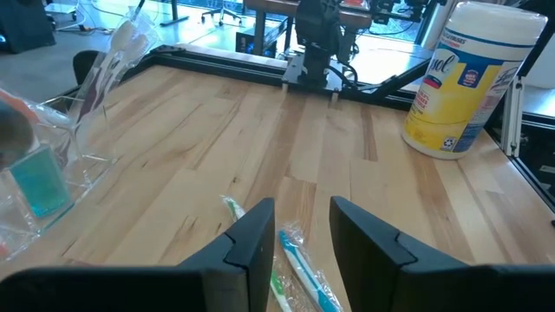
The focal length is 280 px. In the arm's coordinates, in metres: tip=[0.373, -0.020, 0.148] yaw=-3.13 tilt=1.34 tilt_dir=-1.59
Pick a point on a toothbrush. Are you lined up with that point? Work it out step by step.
Toothbrush: at (313, 286)
Spot straight below the gripper: below the picture
Offset right in the picture ≈ 0.038 m
Offset up in the picture ≈ 0.064 m
Picture right, in the arm's axes = (cos(yaw), sin(yaw)) = (cos(-3.13), sin(-3.13)) = (-1.000, -0.012)
Picture up, in the arm's axes = (-sin(yaw), cos(yaw)) = (0.012, -1.000)
Move = offset right · picture right + offset up · picture up = 0.038 · (-1.000, -0.012) + 0.064 · (0.012, -1.000) = (-0.037, -0.064) m
New position = tip + move = (0.373, -0.020) + (-0.037, -0.064) = (0.336, -0.084) m
Length of the move = √((-0.037)² + (-0.064)²) = 0.074 m
Lined up (within 0.02 m)? 0.074 ≥ 0.02, so no
